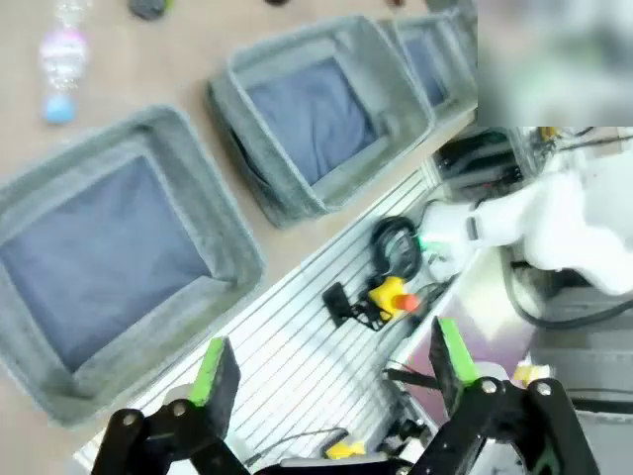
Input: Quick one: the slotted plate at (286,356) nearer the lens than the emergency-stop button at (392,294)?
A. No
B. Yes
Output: B.
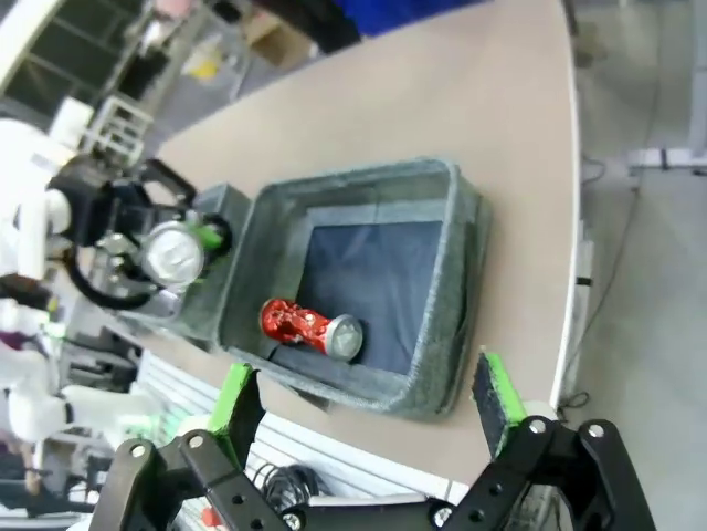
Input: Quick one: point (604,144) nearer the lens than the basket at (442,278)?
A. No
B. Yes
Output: A.
